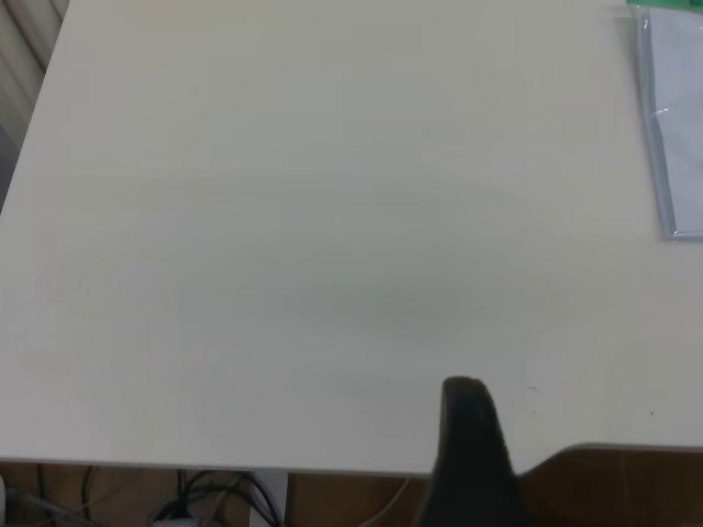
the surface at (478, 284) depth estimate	503 millimetres.
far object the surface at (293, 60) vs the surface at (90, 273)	The surface at (293, 60).
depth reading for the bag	556 millimetres.
